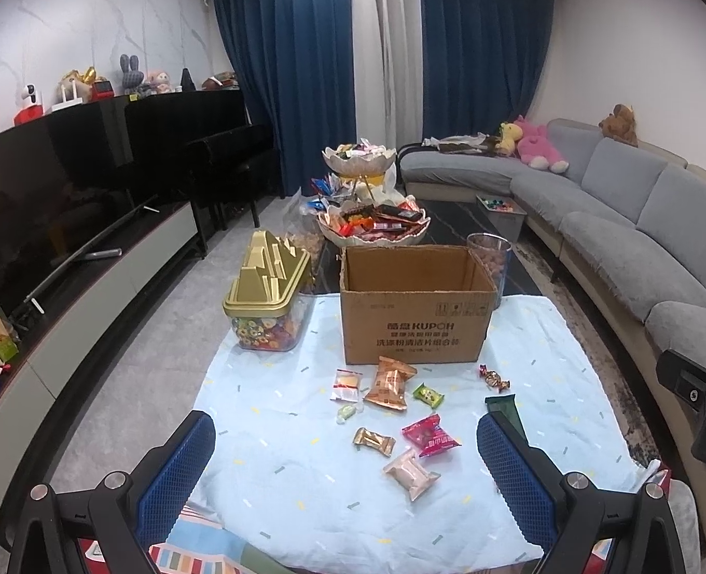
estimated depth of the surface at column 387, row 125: 2.49 meters
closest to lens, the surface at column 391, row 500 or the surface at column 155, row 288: the surface at column 391, row 500
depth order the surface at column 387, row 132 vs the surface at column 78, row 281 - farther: the surface at column 387, row 132
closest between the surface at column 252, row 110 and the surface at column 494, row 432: the surface at column 494, row 432
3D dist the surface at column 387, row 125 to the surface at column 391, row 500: 2.74 meters
